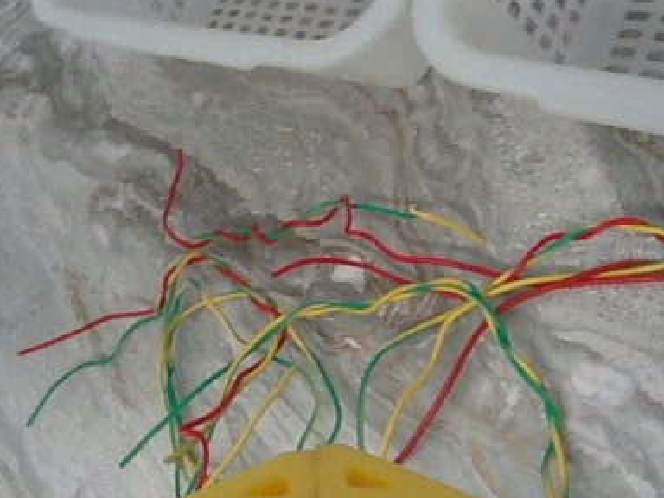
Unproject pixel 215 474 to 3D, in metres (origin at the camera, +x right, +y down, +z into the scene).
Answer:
(-0.063, 0.121, 0.366)

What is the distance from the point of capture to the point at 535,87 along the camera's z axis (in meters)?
0.222

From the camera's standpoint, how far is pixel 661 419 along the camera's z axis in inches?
10.74

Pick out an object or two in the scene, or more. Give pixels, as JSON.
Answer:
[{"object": "cables", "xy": [325, 312]}]

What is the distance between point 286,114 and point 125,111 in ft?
0.481

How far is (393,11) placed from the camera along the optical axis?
0.848 ft

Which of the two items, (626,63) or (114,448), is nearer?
(626,63)

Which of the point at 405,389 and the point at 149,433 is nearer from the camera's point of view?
the point at 405,389

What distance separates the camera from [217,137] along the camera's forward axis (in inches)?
17.10

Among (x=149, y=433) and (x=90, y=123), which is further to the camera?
(x=90, y=123)

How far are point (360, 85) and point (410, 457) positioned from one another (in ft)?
0.674

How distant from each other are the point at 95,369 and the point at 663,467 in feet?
1.070

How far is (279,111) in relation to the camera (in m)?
0.414

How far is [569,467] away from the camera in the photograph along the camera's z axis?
0.933ft

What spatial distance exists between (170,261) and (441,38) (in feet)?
0.805

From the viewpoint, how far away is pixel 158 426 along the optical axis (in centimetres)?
39.3

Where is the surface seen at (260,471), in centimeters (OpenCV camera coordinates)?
(-0.9, 2.8, 8.4)

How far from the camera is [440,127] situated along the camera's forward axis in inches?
14.04
